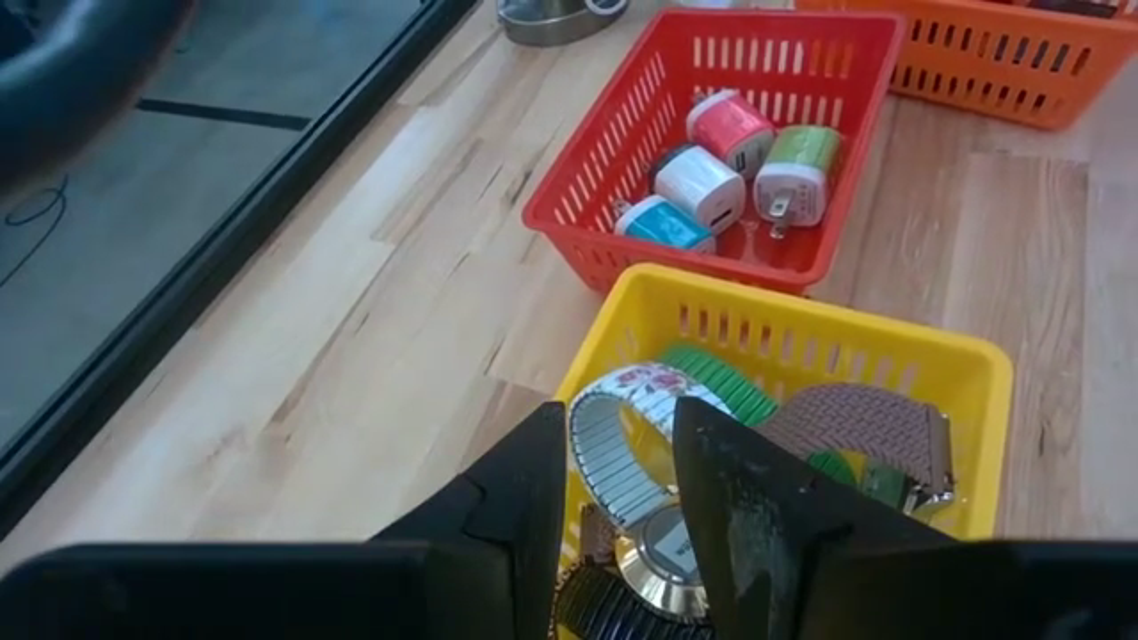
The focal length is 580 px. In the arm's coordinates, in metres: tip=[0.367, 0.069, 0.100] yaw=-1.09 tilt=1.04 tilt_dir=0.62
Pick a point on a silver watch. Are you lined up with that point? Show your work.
Silver watch: pixel (662, 555)
Spot straight below the gripper: (666, 541)
Gap right in the picture ~ -0.002 m
Gap up in the picture ~ -0.004 m
Picture right, in the arm's axes = (cos(yaw), sin(yaw)) = (cos(-1.09), sin(-1.09)) = (0.462, -0.887)
Picture up, in the arm's axes = (-sin(yaw), cos(yaw)) = (0.887, 0.462)
Move = gap right * picture right + gap up * picture up = -0.002 * (0.462, -0.887) + (-0.004) * (0.887, 0.462) = (-0.004, 0.000) m
Target = tip + move = (0.367, 0.069) + (-0.004, 0.000) = (0.363, 0.069) m
Distance to move = sqrt((-0.004)**2 + 0.000**2) = 0.004 m
Lined up (within 0.02 m)? 0.004 < 0.02, so yes
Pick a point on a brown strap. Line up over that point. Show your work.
Brown strap: pixel (872, 436)
Spot straight below the gripper: (666, 541)
Gap right in the picture ~ 0.054 m
Gap up in the picture ~ 0.013 m
Picture right, in the arm's axes = (cos(yaw), sin(yaw)) = (cos(-1.09), sin(-1.09)) = (0.462, -0.887)
Picture up, in the arm's axes = (-sin(yaw), cos(yaw)) = (0.887, 0.462)
Move = gap right * picture right + gap up * picture up = 0.054 * (0.462, -0.887) + 0.013 * (0.887, 0.462) = (0.036, -0.042) m
Target = tip + move = (0.367, 0.069) + (0.036, -0.042) = (0.403, 0.027) m
Distance to move = sqrt(0.036**2 + (-0.042)**2) = 0.055 m
Lined up before the move (within 0.02 m)? 0.055 >= 0.02, so no
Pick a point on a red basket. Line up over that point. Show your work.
Red basket: pixel (605, 152)
Spot straight below the gripper: (666, 541)
Gap right in the picture ~ -0.009 m
Gap up in the picture ~ 0.174 m
Picture right, in the arm's axes = (cos(yaw), sin(yaw)) = (cos(-1.09), sin(-1.09)) = (0.462, -0.887)
Picture up, in the arm's axes = (-sin(yaw), cos(yaw)) = (0.887, 0.462)
Move = gap right * picture right + gap up * picture up = -0.009 * (0.462, -0.887) + 0.174 * (0.887, 0.462) = (0.150, 0.088) m
Target = tip + move = (0.367, 0.069) + (0.150, 0.088) = (0.517, 0.157) m
Distance to move = sqrt(0.150**2 + 0.088**2) = 0.174 m
Lined up before the move (within 0.02 m)? 0.174 >= 0.02, so no
